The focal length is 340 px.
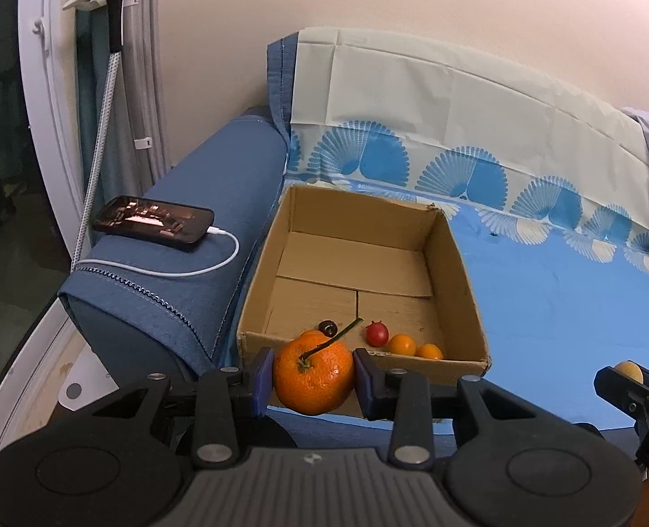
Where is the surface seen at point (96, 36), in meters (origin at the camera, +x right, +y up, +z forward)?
(-0.573, 0.590, 0.554)

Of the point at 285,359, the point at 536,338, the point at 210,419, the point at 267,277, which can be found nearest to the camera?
the point at 210,419

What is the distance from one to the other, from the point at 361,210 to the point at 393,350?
0.907 feet

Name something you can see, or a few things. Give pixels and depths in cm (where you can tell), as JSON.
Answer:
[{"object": "green stem", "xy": [330, 342]}, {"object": "open brown cardboard box", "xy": [457, 262], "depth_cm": 48.0}]

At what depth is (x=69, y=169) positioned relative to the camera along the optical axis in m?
0.833

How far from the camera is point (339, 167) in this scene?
2.754 feet

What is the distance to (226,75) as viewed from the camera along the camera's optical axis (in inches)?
35.58

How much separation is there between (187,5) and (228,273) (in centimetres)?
93.7

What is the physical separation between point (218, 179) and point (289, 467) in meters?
0.534

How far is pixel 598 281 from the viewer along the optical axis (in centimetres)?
67.3

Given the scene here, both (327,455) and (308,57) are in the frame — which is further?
(308,57)

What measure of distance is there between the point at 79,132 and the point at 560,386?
1.284 metres

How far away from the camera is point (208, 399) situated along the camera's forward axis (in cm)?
8.0

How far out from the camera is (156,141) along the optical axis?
37.97 inches

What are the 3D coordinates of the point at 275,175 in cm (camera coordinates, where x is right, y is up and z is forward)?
(-10.4, 19.0, 70.3)

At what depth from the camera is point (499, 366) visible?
0.476 meters

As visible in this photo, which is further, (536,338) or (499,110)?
(499,110)

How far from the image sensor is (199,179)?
1.686ft
